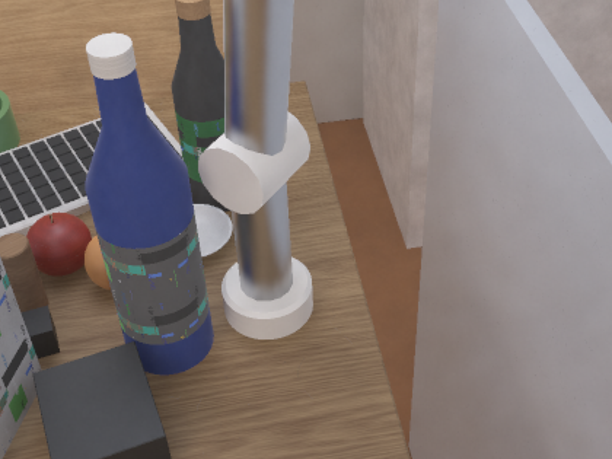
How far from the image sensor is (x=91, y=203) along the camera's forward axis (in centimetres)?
66.2

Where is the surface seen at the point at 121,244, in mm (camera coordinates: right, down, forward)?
(-136, 11, 672)

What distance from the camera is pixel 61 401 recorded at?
0.70m

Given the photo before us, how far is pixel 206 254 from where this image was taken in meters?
0.86

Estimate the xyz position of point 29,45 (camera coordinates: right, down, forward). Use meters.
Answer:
(-0.395, -0.263, 1.297)

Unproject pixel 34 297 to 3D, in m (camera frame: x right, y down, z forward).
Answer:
(-0.241, 0.060, 0.813)

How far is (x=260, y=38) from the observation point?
597 millimetres

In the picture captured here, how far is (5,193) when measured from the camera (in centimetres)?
93.0

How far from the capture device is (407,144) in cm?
190.0

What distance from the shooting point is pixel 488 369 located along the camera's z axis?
3.487 feet

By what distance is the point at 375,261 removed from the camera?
2037 mm

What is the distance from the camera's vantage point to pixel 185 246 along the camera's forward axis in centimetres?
69.5

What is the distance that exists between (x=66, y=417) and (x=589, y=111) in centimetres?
46.4
